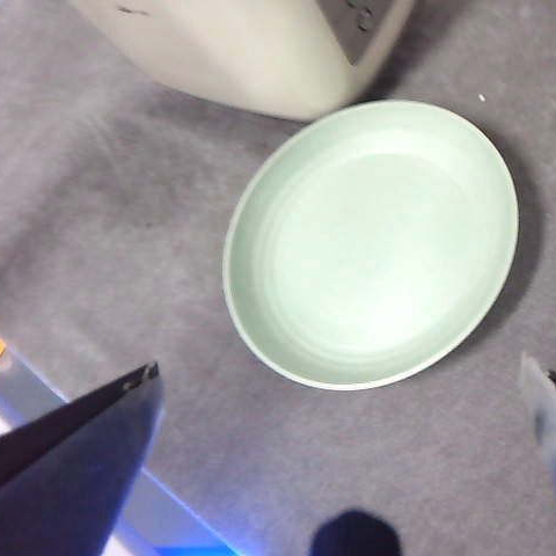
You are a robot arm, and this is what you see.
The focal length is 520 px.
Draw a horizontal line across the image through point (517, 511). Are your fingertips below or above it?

Above.

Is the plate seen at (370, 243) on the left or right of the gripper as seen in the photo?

Right.

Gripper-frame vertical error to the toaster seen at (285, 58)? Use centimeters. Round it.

Up by 8 cm.

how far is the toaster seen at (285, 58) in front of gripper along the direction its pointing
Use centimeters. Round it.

24 cm.

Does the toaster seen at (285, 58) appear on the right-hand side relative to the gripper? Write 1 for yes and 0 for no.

0

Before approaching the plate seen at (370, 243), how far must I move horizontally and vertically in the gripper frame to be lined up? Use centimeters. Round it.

Right by 2 cm, then down by 3 cm.

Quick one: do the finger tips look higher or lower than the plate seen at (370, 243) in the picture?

Lower.

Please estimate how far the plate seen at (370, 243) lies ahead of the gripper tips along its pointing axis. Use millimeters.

221 mm.

